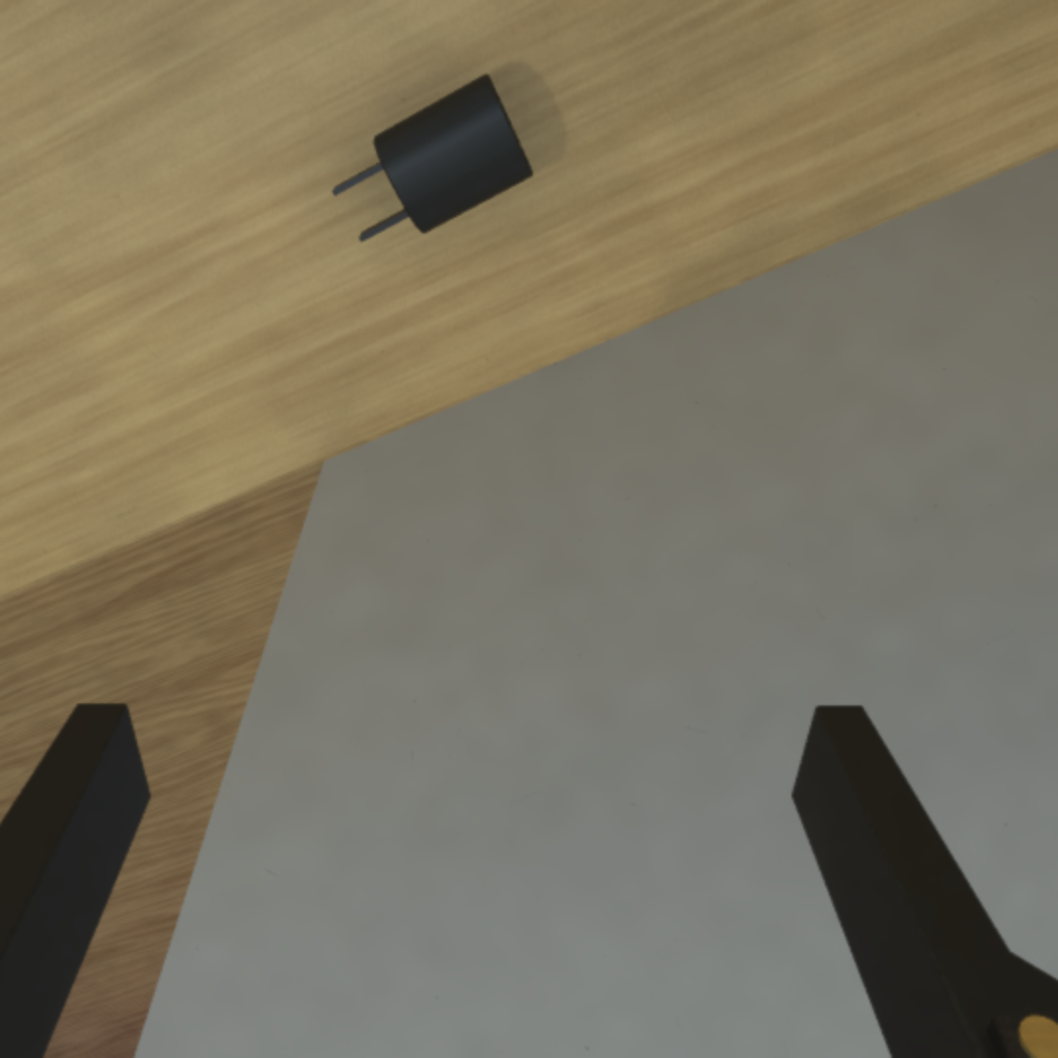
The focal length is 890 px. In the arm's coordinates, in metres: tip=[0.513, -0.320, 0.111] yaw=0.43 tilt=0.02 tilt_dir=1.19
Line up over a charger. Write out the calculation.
Charger: pixel (447, 157)
Going straight down, the gripper lands at: (472, 359)
Gap right in the picture ≈ -0.007 m
Gap up in the picture ≈ 0.057 m
Picture right, in the arm's axes = (cos(yaw), sin(yaw)) = (cos(0.43), sin(0.43)) = (0.909, 0.417)
Picture up, in the arm's axes = (-sin(yaw), cos(yaw)) = (-0.417, 0.909)
Move = gap right · picture right + gap up · picture up = -0.007 · (0.909, 0.417) + 0.057 · (-0.417, 0.909) = (-0.030, 0.049) m
Goal = tip + move = (0.513, -0.320) + (-0.030, 0.049) = (0.483, -0.271) m
Distance to move = √((-0.030)² + 0.049²) = 0.057 m
Lined up already (within 0.02 m)? 0.057 ≥ 0.02, so no
